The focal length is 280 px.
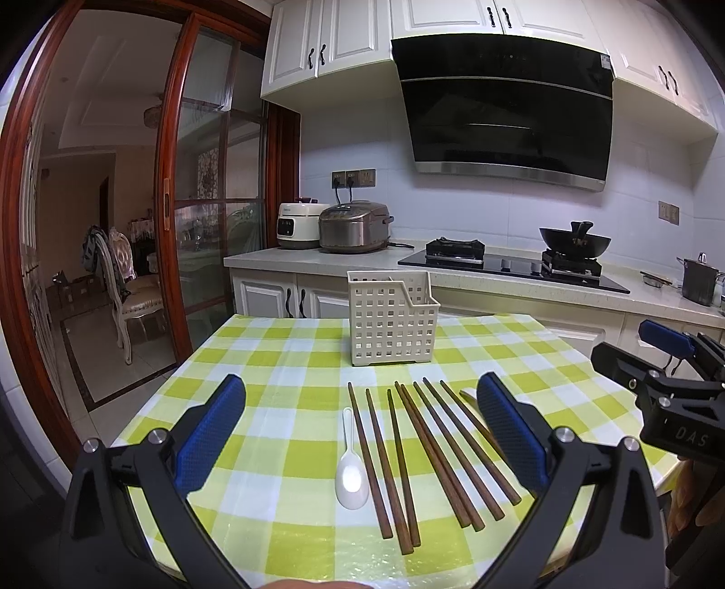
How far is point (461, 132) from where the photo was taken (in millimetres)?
959

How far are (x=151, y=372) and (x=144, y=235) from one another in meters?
2.72

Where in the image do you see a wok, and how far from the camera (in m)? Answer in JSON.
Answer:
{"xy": [573, 240], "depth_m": 0.720}

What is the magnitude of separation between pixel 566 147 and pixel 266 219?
1598mm

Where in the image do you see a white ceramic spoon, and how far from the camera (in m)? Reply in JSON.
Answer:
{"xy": [351, 476], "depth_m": 0.231}

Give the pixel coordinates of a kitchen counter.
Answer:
(363, 261)

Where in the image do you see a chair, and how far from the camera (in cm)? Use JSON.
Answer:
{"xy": [127, 290], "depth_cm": 173.3}

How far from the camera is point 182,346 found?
1084 mm

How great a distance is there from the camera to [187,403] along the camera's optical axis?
334mm

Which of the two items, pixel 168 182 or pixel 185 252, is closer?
pixel 168 182

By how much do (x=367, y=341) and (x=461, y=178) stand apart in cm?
107.4

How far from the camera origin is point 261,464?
0.826ft

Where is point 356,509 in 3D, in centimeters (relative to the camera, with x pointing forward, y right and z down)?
(20.5, -0.5, 19.6)

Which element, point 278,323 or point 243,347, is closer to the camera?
point 243,347

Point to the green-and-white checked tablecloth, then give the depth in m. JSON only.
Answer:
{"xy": [281, 363], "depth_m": 0.472}

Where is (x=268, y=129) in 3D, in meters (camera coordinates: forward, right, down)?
(1.369, -0.551, -0.995)

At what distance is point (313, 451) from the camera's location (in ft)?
0.91

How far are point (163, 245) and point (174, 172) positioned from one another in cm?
31.9

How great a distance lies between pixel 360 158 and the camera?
1.36m

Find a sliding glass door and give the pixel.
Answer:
(204, 204)

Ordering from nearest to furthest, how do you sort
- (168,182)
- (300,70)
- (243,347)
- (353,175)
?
(243,347)
(168,182)
(300,70)
(353,175)

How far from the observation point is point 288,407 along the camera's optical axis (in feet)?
1.16

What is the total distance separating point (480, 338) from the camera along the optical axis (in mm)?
569
